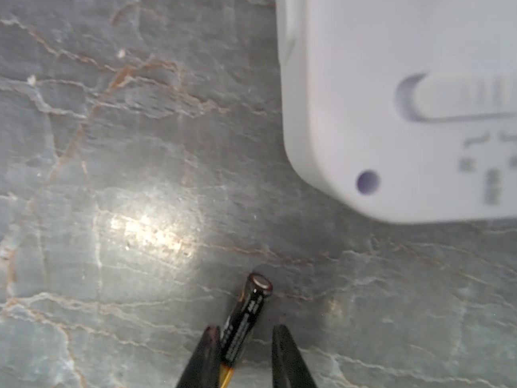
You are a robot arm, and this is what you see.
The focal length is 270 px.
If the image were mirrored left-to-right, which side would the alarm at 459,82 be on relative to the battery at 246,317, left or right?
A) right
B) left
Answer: B
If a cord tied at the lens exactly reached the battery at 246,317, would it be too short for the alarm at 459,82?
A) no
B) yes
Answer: A
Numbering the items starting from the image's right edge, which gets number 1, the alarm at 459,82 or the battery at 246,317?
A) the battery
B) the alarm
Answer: B
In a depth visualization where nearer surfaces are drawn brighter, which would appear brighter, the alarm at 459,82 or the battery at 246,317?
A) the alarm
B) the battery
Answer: A
